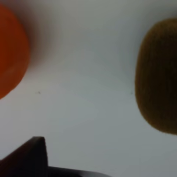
- Check whether the orange seen at (9,55) lies right of the TCP.
- No.
- Is the orange seen at (9,55) still farther away than 0.07m along the line the tool tip is pointing?
- No.
